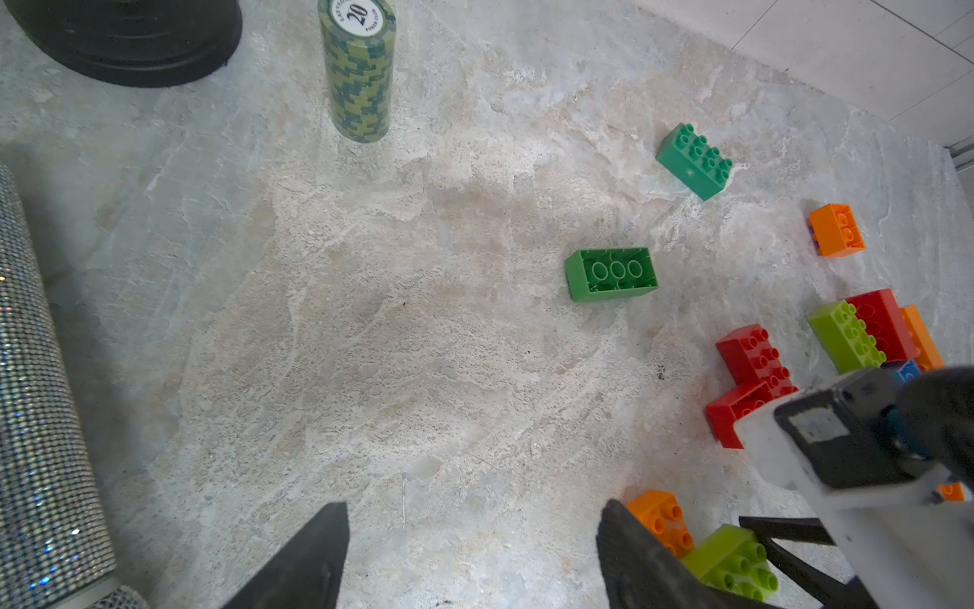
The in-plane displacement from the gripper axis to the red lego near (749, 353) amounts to 214 millimeters right and 54 millimeters down.
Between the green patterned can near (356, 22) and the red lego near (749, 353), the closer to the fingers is the green patterned can.
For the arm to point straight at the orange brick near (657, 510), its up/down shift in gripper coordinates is 110 millimeters down.
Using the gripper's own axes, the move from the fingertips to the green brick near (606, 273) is 94 millimeters right, 6 millimeters up and 166 millimeters forward.
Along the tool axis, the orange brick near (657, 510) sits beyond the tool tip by 78 millimeters.
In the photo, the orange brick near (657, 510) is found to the right of the gripper.
